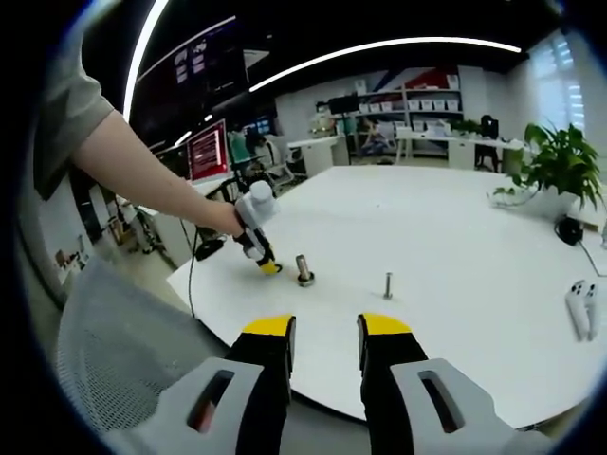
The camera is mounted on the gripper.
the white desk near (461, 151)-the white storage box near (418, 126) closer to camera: the white desk
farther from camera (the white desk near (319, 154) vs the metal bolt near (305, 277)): the white desk
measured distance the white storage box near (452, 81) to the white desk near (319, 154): 386.9 centimetres
